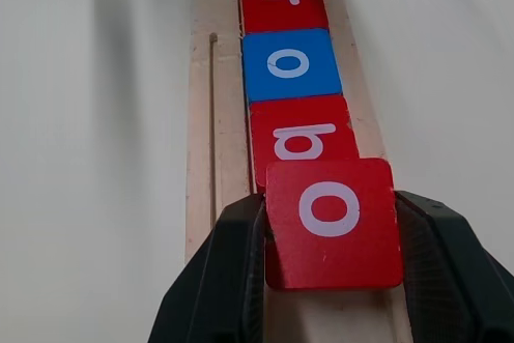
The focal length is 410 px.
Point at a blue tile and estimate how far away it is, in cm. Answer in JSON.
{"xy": [287, 64], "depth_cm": 13.9}
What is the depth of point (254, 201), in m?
0.095
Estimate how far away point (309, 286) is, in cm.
8.8
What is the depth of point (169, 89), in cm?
14.8
